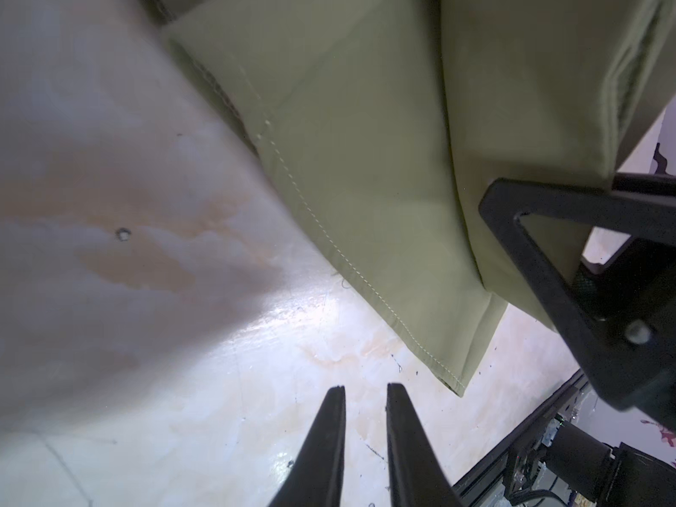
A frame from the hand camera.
Judge whether the spot at pixel <85, 253> lies more than 19 centimetres away from the camera. Yes or no?
No
Depth difference? the spot at pixel <504, 383> vs. the spot at pixel <146, 183>. No need to be exact.
Estimated 19 centimetres.
For this image, determine the depth of the spot at pixel <103, 482>. No need to be exact.
I'd estimate 11 centimetres.
